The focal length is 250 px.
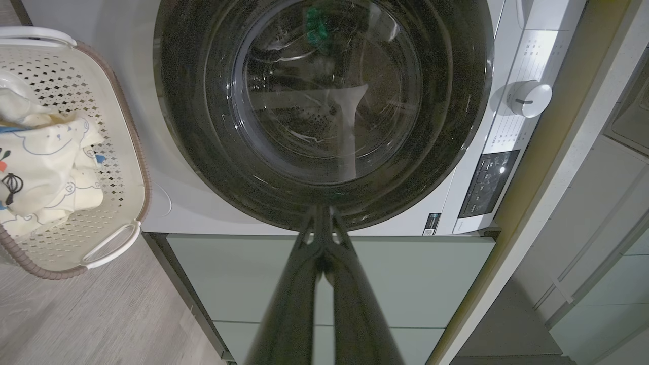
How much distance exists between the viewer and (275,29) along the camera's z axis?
1.178 ft

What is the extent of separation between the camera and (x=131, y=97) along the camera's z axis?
1.335ft

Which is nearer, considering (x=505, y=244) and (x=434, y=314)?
(x=505, y=244)

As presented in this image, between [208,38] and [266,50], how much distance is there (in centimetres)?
8.3

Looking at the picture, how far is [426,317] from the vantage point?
742mm

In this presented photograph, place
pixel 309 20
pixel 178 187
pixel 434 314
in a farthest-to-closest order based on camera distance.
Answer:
pixel 434 314 → pixel 178 187 → pixel 309 20

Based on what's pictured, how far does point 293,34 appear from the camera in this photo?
0.364 m

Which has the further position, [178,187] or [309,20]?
[178,187]

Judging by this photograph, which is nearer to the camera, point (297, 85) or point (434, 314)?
point (297, 85)

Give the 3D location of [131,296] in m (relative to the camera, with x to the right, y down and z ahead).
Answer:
(-0.492, 0.309, 0.628)

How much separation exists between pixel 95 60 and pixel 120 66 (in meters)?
0.034

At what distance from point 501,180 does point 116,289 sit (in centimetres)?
87.4

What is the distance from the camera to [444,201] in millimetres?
485

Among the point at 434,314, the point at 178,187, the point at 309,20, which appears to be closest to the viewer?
the point at 309,20

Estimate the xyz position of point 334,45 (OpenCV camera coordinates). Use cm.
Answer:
(1.9, -19.7, 37.2)

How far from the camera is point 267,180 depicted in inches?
18.11

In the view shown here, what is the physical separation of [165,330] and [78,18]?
0.861 m

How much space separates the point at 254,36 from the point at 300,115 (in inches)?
5.43

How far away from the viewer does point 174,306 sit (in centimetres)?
82.8

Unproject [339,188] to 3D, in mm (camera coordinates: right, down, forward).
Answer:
(32, 23, 463)

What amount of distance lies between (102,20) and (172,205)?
0.354m

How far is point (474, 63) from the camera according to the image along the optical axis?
31.4cm

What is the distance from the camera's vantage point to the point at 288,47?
37.6cm
